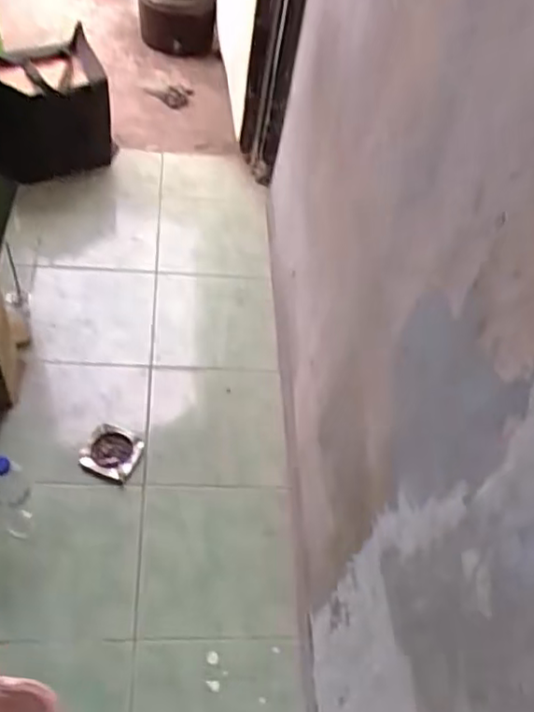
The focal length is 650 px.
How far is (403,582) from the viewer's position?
75.8 cm

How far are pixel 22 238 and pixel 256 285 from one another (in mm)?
601

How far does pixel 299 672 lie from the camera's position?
3.619 ft

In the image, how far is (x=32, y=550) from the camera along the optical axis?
3.868ft

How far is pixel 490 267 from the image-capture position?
0.578m

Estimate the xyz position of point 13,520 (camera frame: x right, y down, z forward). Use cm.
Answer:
(-47.2, 30.6, 119.7)

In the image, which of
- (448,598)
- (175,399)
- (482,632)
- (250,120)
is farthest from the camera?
(250,120)

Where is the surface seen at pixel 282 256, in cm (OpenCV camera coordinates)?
(3.7, -24.4, 161.9)

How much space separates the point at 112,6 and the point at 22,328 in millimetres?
1588

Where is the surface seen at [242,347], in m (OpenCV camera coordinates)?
(-0.056, -0.018, 1.480)

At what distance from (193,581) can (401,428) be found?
518 mm

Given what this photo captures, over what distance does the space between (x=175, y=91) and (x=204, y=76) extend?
181mm

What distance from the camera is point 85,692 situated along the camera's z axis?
3.499ft

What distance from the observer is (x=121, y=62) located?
2.413 metres

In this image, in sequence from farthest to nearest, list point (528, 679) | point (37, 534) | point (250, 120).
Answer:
point (250, 120)
point (37, 534)
point (528, 679)

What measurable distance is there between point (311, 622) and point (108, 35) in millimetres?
2159

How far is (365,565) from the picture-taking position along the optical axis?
34.74 inches

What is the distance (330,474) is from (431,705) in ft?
1.749

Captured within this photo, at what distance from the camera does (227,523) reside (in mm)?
1259

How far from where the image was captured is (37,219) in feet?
5.451

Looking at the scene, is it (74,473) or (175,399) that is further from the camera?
(175,399)
